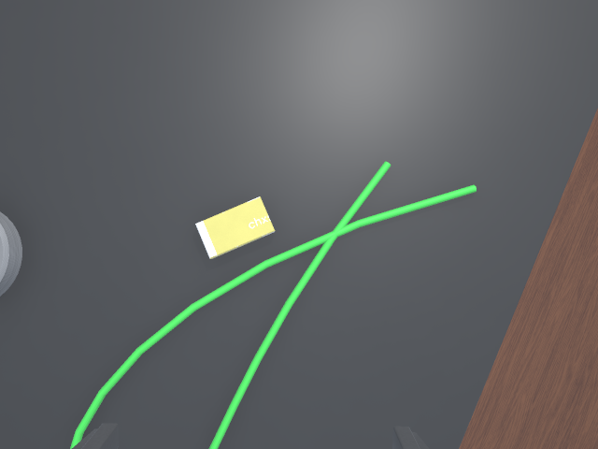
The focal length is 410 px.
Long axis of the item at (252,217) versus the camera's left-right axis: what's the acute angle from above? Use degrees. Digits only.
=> 23
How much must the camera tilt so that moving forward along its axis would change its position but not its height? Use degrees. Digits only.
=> 85
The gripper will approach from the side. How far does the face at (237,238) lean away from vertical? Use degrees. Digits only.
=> 90
